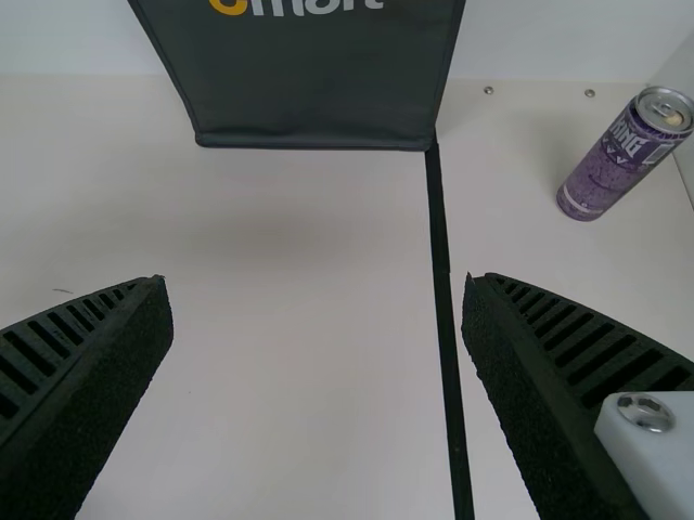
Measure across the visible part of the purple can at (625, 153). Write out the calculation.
Real size ≈ 5.9 cm
Edge pixels: (604, 132), (647, 175)
Apparent size = √((647 − 604)² + (175 − 132)²) = 61 px
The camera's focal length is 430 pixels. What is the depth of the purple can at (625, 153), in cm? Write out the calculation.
Distance from the camera = focal length × real size / apparent size = 430 × 5.9 / 61 = 41.6 cm
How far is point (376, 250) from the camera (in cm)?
48.2
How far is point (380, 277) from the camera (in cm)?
46.8
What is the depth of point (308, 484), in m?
0.38
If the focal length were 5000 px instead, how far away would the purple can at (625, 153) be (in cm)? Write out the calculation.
Distance from the camera = focal length × real size / apparent size = 5000 × 5.9 / 61 = 483.6 cm
